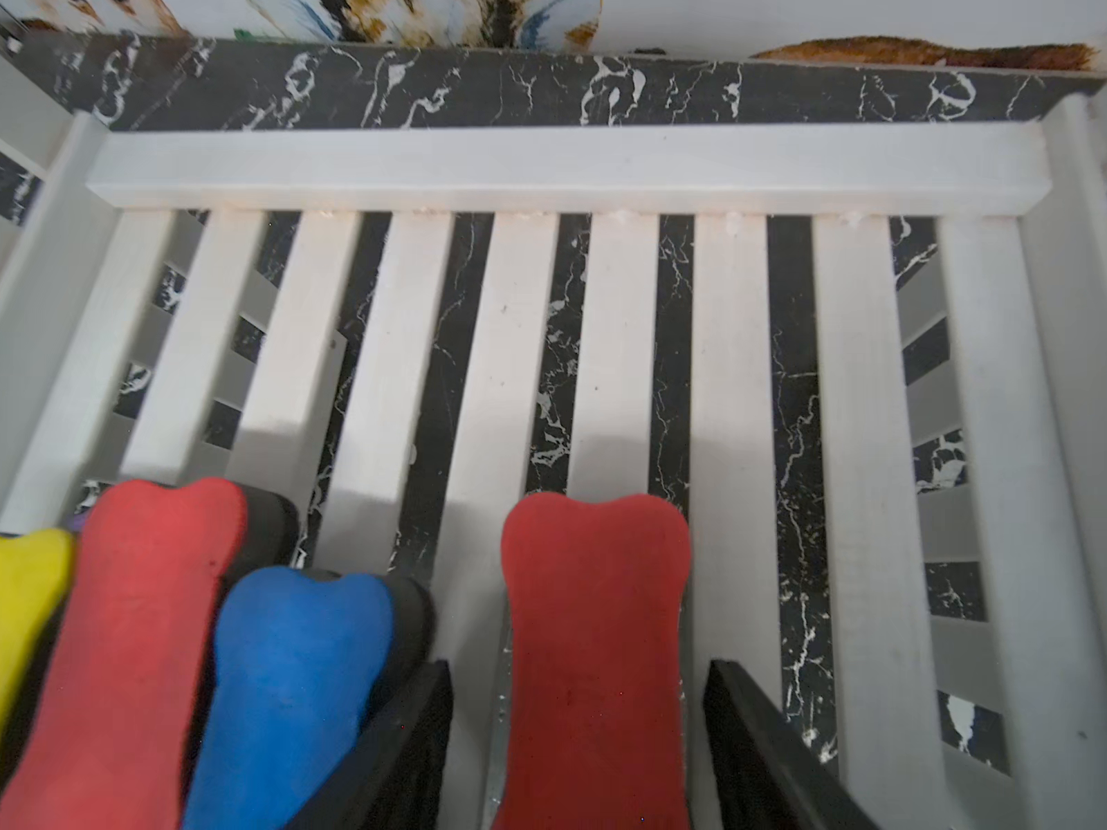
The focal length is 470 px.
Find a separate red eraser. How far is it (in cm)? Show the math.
Position in the image: (616, 698)
Endpoints: (513, 661), (679, 662)
Apparent size = √((679 - 513)² + (662 - 661)²) = 166 px
Real size ≈ 3.0 cm
Depth = focal length · real size / apparent size = 470 · 3.0 / 166 = 8.5 cm
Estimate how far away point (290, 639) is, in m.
0.091
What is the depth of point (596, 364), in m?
0.125
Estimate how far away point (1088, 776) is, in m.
0.089
